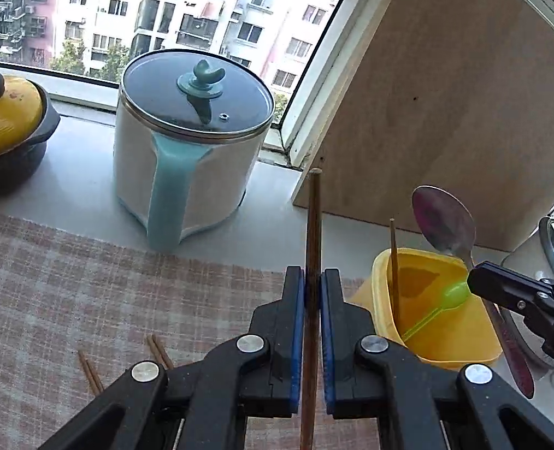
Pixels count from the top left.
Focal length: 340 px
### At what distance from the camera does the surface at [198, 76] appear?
Around 303 millimeters.

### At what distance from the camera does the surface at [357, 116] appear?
Around 392 millimeters.

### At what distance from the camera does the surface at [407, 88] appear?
Around 367 millimeters.

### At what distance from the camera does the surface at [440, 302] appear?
Around 312 millimeters.

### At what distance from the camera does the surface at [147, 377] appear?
Around 69 millimeters.

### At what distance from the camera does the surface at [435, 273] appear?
Around 315 millimeters.

